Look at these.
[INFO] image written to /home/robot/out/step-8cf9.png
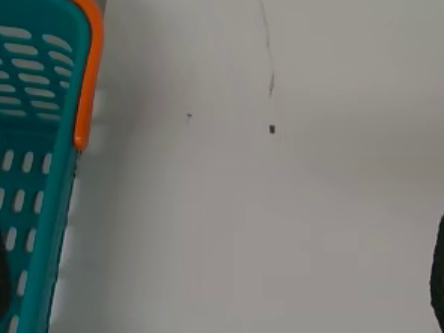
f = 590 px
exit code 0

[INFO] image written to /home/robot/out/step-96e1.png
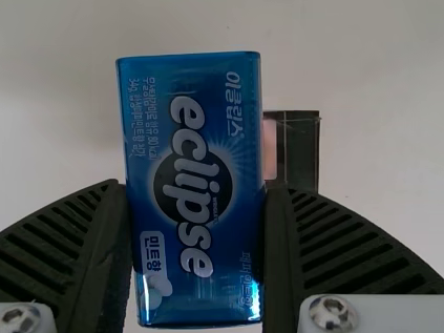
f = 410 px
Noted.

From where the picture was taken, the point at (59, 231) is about 0.100 metres away.
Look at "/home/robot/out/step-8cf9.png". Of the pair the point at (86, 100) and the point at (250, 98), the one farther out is the point at (250, 98).
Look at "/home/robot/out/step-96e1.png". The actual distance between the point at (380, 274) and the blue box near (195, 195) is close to 0.051 metres.
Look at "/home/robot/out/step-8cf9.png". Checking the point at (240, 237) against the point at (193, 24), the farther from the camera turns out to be the point at (193, 24).
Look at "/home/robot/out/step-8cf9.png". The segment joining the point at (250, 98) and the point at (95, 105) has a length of 0.109 metres.
